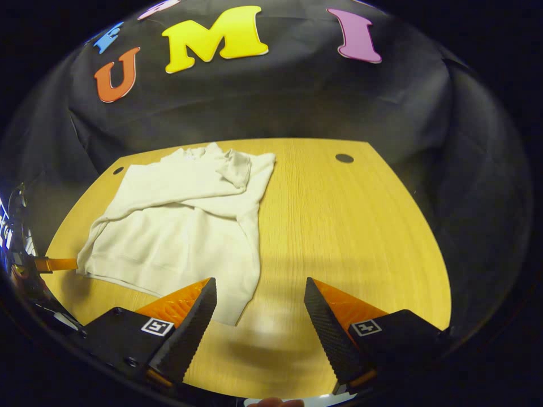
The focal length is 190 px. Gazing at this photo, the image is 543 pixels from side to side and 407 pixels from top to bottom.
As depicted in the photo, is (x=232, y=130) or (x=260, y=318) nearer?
(x=260, y=318)

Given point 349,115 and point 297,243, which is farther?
point 349,115

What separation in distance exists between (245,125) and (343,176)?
392 mm

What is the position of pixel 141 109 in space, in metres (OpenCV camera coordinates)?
(-0.516, -0.442, 0.495)

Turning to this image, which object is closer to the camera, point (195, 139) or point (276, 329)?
point (276, 329)

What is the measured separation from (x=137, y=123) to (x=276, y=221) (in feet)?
2.452

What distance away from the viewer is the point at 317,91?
1.530ft

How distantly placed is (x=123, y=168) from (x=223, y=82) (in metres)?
0.555

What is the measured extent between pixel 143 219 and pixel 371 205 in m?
0.486

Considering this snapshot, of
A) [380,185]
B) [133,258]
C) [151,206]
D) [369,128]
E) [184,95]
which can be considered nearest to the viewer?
[133,258]

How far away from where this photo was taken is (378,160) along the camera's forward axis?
1.572ft

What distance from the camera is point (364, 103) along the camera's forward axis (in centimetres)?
47.3

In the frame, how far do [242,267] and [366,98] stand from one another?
0.667m

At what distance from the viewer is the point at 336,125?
55.7 cm

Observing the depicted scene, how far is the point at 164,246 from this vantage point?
278mm

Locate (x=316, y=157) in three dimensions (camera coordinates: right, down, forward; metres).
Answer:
(0.129, -0.147, 0.492)

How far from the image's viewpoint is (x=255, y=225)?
0.305 meters

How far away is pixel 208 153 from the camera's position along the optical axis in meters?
0.533

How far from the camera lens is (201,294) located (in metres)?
0.110

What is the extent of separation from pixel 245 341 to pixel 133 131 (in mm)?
907

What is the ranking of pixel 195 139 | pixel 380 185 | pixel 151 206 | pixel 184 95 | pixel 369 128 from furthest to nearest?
pixel 195 139 > pixel 369 128 > pixel 184 95 > pixel 380 185 > pixel 151 206

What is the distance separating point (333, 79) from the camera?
16.81 inches

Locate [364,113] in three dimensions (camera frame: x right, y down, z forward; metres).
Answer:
(0.330, -0.356, 0.503)
